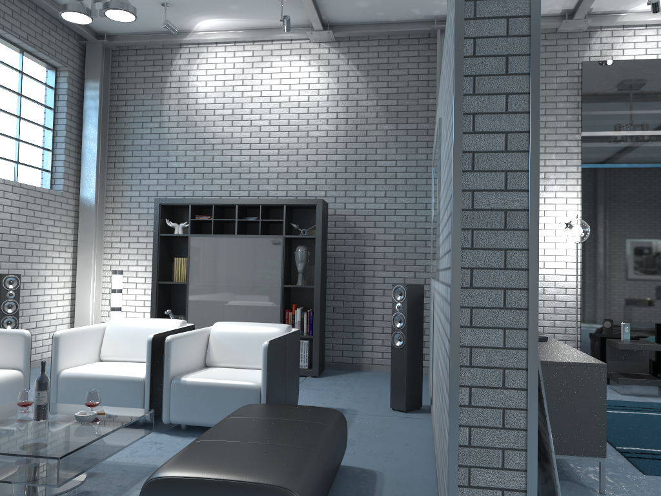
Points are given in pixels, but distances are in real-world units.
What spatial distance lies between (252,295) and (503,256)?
175 inches

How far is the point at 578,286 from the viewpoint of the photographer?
630 cm

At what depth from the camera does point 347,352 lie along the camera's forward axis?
6.66 m

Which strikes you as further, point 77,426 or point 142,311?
point 142,311

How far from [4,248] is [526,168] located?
18.1ft

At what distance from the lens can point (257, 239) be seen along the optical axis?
628 centimetres

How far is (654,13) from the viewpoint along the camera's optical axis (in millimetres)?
6112

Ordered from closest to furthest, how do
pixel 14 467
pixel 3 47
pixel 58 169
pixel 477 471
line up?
1. pixel 477 471
2. pixel 14 467
3. pixel 3 47
4. pixel 58 169

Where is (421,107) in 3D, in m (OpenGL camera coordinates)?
(1.06, 1.63, -6.66)

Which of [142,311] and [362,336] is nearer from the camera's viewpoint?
[362,336]

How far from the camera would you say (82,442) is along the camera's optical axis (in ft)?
8.87

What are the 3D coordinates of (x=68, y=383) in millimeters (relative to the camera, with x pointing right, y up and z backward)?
(-1872, -965, -4083)

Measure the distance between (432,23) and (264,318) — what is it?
381 centimetres

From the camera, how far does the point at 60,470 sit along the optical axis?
2490 mm

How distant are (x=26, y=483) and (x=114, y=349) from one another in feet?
7.22

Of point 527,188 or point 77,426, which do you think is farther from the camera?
point 77,426

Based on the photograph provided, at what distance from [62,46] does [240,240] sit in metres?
3.16

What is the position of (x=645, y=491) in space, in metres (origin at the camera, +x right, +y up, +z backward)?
(1.68, -1.30, -3.06)

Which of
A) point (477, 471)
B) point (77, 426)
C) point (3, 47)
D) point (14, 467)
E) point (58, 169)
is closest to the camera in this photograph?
point (477, 471)

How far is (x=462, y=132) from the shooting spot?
6.99 feet

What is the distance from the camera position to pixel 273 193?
689cm

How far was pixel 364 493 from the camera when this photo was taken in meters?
2.94

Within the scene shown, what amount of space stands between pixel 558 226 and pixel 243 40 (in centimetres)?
425
